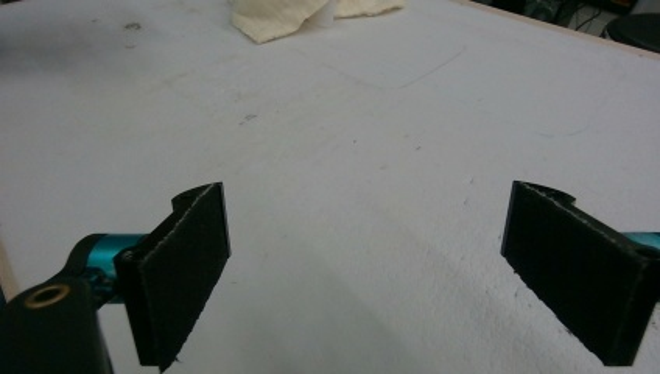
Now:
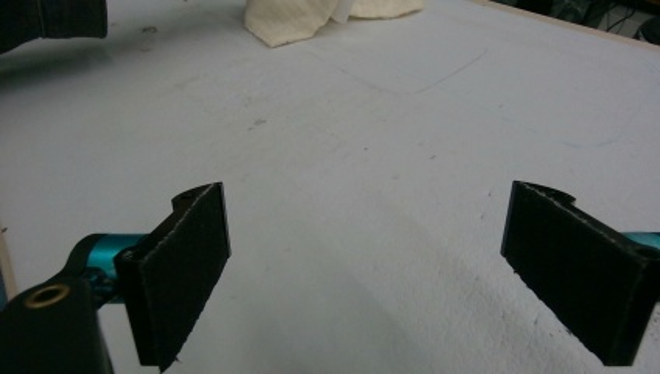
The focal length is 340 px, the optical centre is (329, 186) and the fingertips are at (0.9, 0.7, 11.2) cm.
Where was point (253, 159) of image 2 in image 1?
[246, 153]
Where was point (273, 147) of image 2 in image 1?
[264, 141]
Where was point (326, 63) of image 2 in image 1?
[312, 58]
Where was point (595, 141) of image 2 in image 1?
[566, 131]
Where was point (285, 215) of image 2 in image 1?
[280, 206]
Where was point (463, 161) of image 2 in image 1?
[446, 151]
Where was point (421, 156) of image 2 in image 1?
[407, 147]
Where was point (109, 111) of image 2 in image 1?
[98, 107]
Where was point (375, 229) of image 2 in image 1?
[366, 218]
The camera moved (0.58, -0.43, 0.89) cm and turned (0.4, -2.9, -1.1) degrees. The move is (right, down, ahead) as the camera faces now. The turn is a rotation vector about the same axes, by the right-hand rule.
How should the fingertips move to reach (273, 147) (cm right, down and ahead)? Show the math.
Same point in image 1: (264, 141)
Lens distortion: small
With the camera's turn undone = (264, 141) rotated by (-0.4, 2.9, 1.1) degrees = (283, 143)
Shift in x = 283 - 273 = 10 px
Pixels from centre = 283 - 329 = -46 px
Depth = (focal length * move right - pixels from centre * move ahead) / shift = (340 * 0.58 - (-46) * 0.89) / 10 = (197.2 - (-40.94)) / 10 = 238.14 / 10 = 23.8 cm
Right of the camera = (x - centre x) * depth / focal length = (273 - 329) * 23.8 / 340 = -3.9 cm
Down from the camera = (y - centre y) * depth / focal length = (147 - 186) * 23.8 / 340 = -2.7 cm
Offset = (right, down, depth) - fingertips = (-3.9, -2.7, 23.8) - (0.9, 0.7, 11.2) = (-4.8, -3.4, 12.6) cm
If I closed now, would that point be between the fingertips? no
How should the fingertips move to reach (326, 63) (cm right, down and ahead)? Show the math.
Same point in image 1: (312, 58)
Lens distortion: small
With the camera's turn undone = (312, 58) rotated by (-0.4, 2.9, 1.1) degrees = (332, 61)
Shift in x = 332 - 326 = 6 px, too small to triangulate
Estimated depth ≈ 31.7 cm
Right of the camera = (x - centre x) * depth / focal length = (326 - 329) * 31.7 / 340 = -0.3 cm
Down from the camera = (y - centre y) * depth / focal length = (63 - 186) * 31.7 / 340 = -11.5 cm
Offset = (right, down, depth) - fingertips = (-0.3, -11.5, 31.7) - (0.9, 0.7, 11.2) = (-1.2, -12.2, 20.5) cm
If I closed now, would that point be between the fingertips? no
